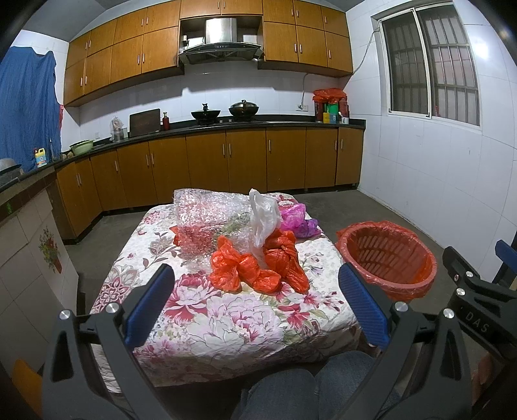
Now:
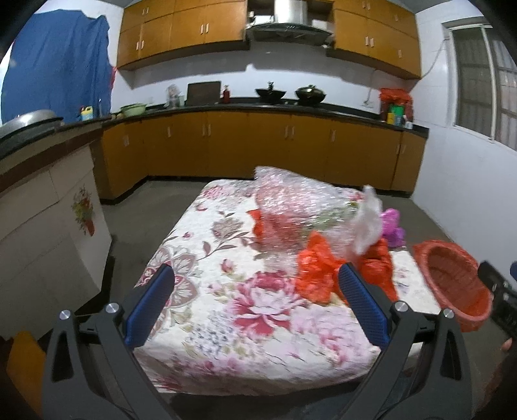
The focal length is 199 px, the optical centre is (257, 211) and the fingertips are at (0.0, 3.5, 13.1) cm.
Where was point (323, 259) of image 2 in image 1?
[227, 255]
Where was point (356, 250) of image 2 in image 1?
[256, 244]
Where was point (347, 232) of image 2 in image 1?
[249, 230]
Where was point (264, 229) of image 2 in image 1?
[181, 239]
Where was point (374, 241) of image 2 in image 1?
[269, 234]
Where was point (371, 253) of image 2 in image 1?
[270, 244]
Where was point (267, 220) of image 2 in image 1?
[183, 232]
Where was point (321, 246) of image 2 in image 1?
[225, 246]
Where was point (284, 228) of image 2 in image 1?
[198, 236]
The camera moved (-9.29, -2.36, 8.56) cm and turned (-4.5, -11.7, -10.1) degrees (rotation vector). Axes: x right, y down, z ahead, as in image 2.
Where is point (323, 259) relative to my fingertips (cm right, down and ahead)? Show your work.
Match in image 1: (227, 255)
Lens distortion: too large to triangulate
Depth ≈ 28.5 cm
Right of the camera ≈ 10.0 cm
Down from the camera ≈ 7.4 cm
From the fingertips = (right, down, depth) - fingertips = (10.0, 7.4, 28.5) - (0.0, 3.5, 13.1) = (10.0, 3.9, 15.4) cm
Between the fingers? no
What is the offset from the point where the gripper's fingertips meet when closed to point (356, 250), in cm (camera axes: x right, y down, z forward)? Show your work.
Match in image 1: (256, 244)
Lens distortion: too large to triangulate
Depth ≈ 28.5 cm
Right of the camera ≈ 15.9 cm
Down from the camera ≈ 6.3 cm
From the fingertips = (right, down, depth) - fingertips = (15.9, 6.3, 28.5) - (0.0, 3.5, 13.1) = (15.9, 2.8, 15.4) cm
Between the fingers? no
